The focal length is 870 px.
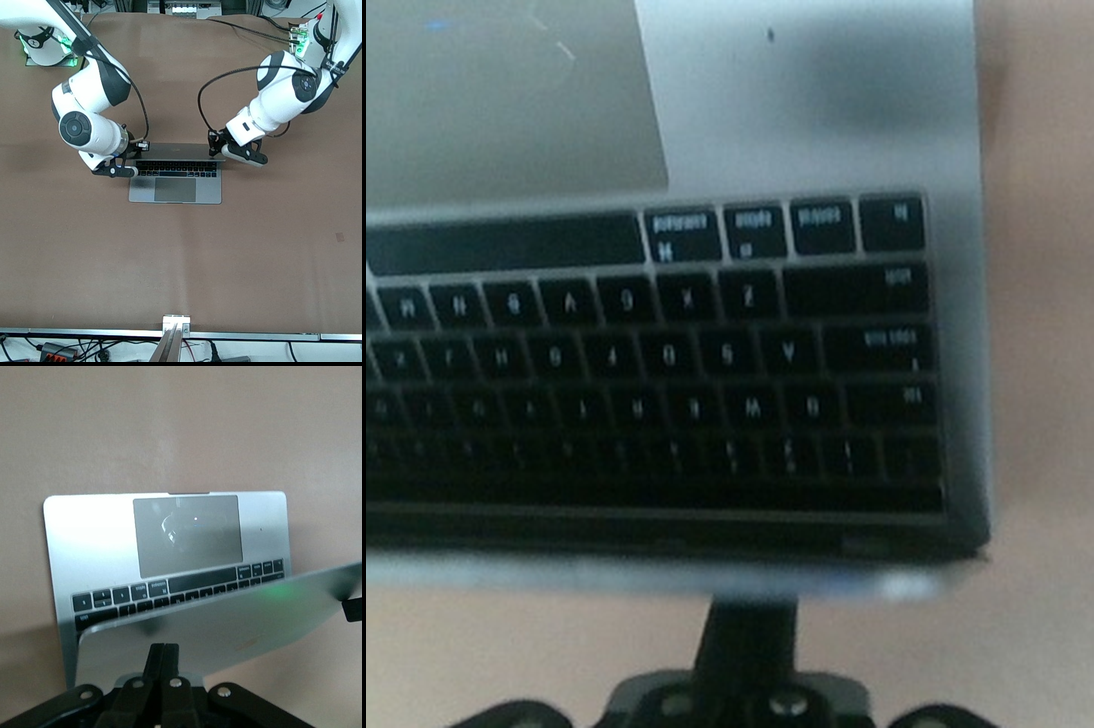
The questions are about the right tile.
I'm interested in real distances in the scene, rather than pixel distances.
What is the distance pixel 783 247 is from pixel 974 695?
18.1cm

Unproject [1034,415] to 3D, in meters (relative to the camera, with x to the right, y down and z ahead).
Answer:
(0.090, 0.015, 0.250)

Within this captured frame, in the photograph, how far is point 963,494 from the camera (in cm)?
26.2

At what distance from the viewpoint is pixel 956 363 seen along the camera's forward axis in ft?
0.795

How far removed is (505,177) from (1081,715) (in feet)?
0.863

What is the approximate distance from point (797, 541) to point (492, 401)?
0.360 ft

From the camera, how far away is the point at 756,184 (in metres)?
0.233

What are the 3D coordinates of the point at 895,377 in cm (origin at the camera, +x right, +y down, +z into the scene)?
(4.8, 0.4, 24.9)

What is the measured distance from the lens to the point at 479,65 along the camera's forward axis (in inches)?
9.39

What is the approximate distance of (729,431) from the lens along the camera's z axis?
0.899ft

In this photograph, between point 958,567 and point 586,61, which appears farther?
point 958,567

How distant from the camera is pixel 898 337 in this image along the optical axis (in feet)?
0.798

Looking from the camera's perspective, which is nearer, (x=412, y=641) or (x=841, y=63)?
(x=841, y=63)

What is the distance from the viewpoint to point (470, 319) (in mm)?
280

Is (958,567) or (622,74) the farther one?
(958,567)

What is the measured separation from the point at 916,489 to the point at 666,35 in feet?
0.493

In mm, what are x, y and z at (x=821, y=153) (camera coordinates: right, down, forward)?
(24, -55, 224)

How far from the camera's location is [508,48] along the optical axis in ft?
0.767

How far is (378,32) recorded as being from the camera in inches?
9.54

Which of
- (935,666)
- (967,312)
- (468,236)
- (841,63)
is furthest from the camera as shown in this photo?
(935,666)

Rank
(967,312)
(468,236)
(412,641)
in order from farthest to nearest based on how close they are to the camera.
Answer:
1. (412,641)
2. (468,236)
3. (967,312)

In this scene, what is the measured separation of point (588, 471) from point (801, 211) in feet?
0.393

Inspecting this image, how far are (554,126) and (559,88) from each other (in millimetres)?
11
